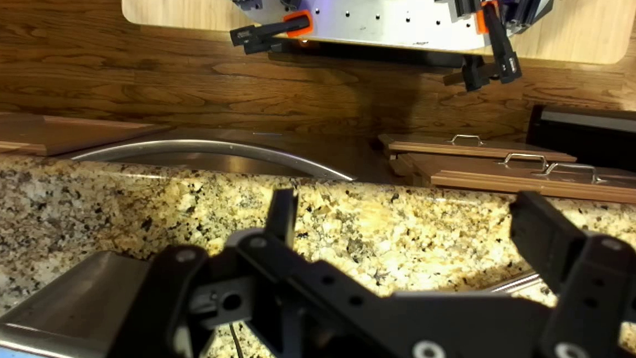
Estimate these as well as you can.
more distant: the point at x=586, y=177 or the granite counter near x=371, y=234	the point at x=586, y=177
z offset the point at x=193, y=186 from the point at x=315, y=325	18 inches
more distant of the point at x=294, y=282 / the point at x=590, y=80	the point at x=590, y=80
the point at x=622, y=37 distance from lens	21 inches
